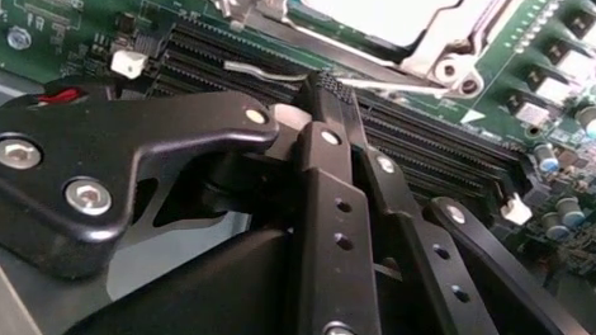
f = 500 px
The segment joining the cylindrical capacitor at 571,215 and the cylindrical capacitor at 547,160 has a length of 1.3 inches.
